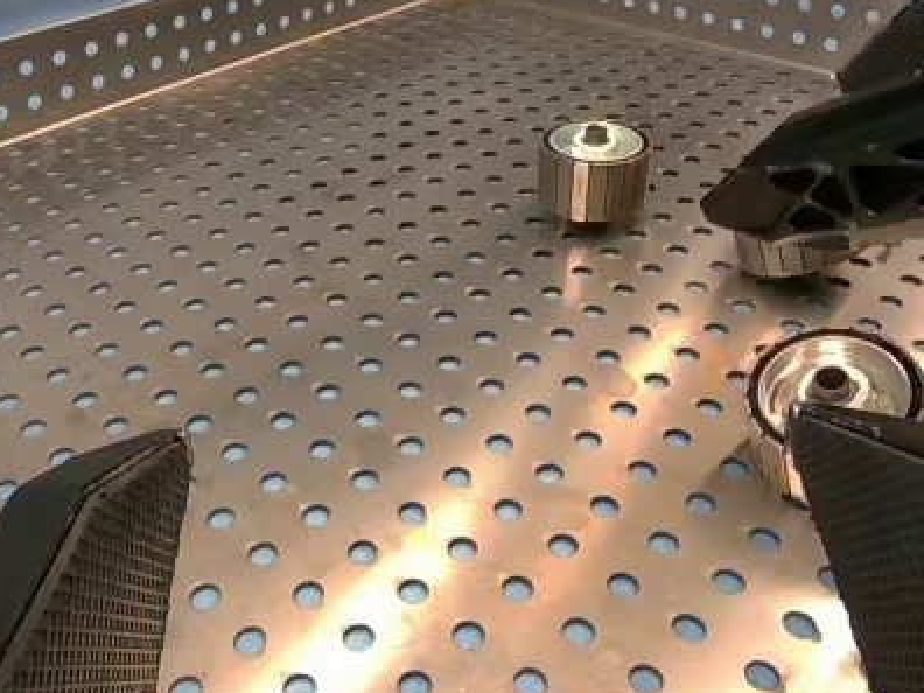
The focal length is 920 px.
Query: I'd like to know the width of the rollers at pixel (596, 171). No need to be exact.
Result: 34 mm
Query: Give me the range from the camera to the rollers at pixel (596, 171). No need to be exact.
Result: 289 mm
